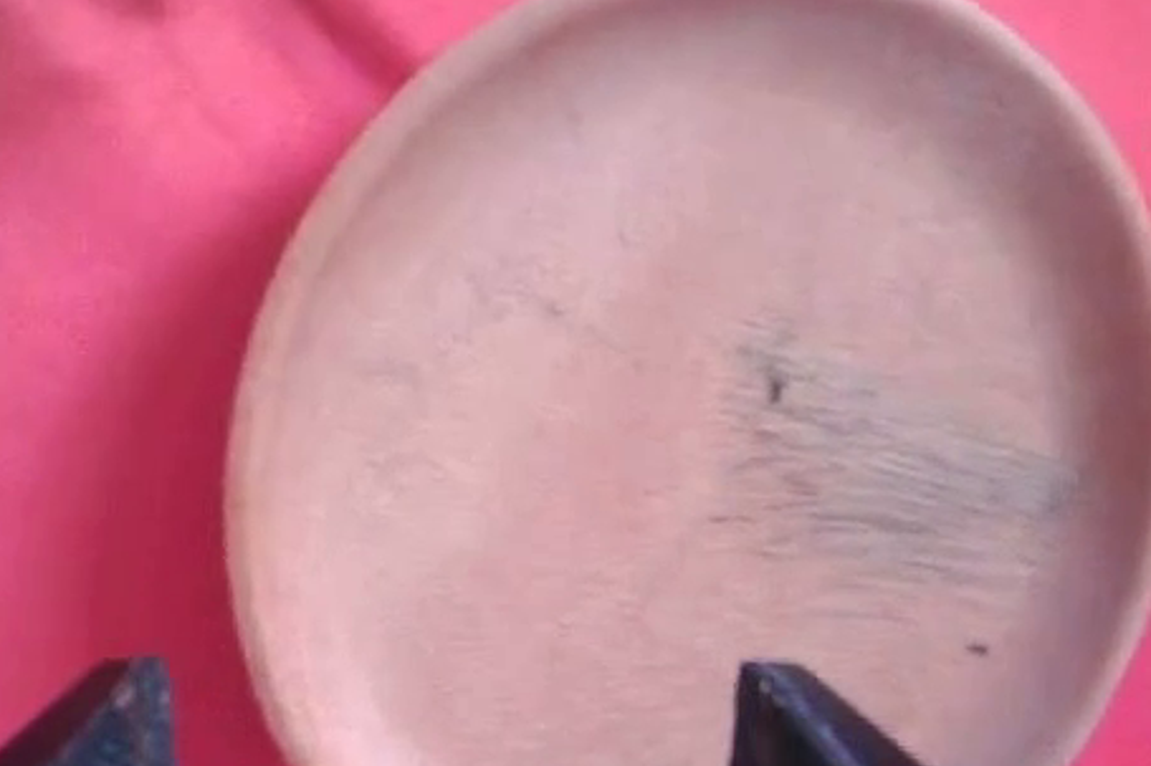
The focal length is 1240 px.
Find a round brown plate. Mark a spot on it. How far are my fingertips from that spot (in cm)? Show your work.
Where the fingertips would meet: pixel (465, 750), depth ≈ 12.0 cm
Round brown plate: pixel (724, 322), depth ≈ 18.4 cm
Ahead = object depth - fingertip depth = 18.4 - 12.0 = 6.4 cm
Right of the fingertips ≈ 3.9 cm
Down from the fingertips ≈ -4.6 cm
Distance = √(ahead² + right² + down²) = √(6.4² + 3.9² + (-4.6)²) = 8.8 cm
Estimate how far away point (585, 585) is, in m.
0.186
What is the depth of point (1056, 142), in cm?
19.2
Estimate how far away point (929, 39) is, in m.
0.183
